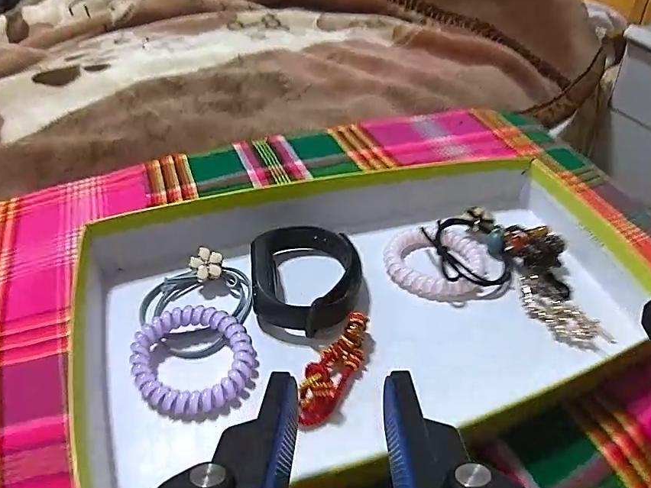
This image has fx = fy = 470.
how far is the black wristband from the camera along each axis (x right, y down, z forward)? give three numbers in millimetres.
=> (-14, 23, 204)
